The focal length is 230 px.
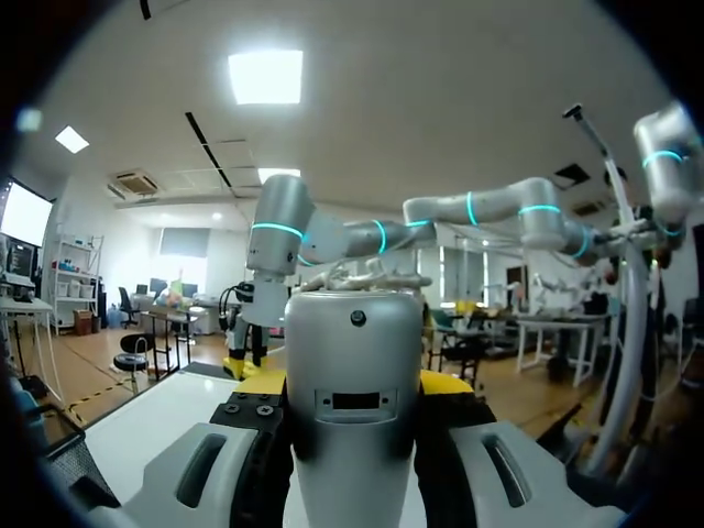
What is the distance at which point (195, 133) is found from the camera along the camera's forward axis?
5.700ft

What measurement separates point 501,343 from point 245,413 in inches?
187.85

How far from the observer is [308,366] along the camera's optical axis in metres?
0.072

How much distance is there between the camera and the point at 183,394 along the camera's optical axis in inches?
13.19

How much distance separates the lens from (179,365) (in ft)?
6.311

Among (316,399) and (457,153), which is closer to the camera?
(316,399)

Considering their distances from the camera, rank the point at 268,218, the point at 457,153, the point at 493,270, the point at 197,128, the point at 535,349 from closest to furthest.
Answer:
the point at 268,218, the point at 197,128, the point at 457,153, the point at 535,349, the point at 493,270

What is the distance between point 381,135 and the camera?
2139 mm

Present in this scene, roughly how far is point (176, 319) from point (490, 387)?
3.218m

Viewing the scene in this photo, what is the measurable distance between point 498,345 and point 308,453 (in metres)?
4.716

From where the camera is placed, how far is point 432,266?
4.943 meters

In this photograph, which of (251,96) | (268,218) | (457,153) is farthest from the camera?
(457,153)

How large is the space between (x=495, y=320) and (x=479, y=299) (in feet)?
4.463

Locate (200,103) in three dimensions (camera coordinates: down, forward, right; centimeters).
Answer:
(-155.5, 134.8, -144.5)

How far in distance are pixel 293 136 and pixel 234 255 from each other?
3096mm

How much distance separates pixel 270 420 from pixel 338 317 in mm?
43

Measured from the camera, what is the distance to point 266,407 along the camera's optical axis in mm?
69

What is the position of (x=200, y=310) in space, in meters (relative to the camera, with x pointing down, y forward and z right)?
(0.400, 2.005, -1.626)

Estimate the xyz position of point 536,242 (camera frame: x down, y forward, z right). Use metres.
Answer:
(-0.074, 0.454, 0.447)

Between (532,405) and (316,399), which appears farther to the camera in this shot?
(532,405)

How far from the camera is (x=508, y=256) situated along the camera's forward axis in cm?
459.7

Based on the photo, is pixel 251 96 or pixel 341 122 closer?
pixel 251 96

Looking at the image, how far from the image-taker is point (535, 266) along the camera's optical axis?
373.9 centimetres
